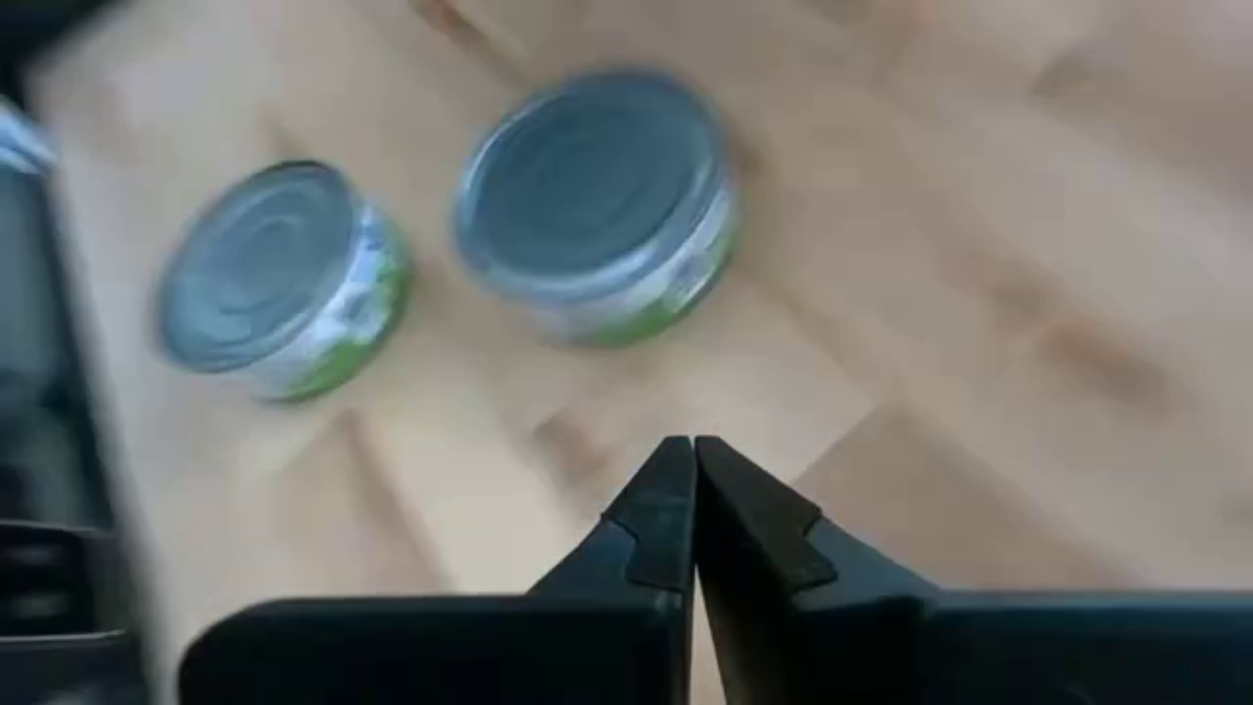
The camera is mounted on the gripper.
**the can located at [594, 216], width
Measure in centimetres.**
around 7.9 cm

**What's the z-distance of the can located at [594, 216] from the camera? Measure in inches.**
around 7.0 in

